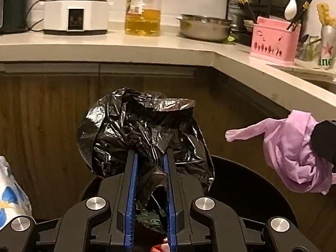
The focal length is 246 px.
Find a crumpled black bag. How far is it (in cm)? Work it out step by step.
Pixel: (141, 131)
Edge pixels: (85, 162), (200, 130)
Size in pixels = sqrt((200 - 85)^2 + (162 - 130)^2) = 119 px
Actual size: about 6.9 cm
Distance = focal length * actual size / size in pixels = 246 * 6.9 / 119 = 14.3 cm
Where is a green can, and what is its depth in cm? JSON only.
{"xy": [327, 46], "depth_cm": 77.2}
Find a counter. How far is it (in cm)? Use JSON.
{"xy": [73, 46], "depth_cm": 63.9}
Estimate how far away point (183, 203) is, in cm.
8.0
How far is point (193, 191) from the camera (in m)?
0.09
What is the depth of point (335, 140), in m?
0.10
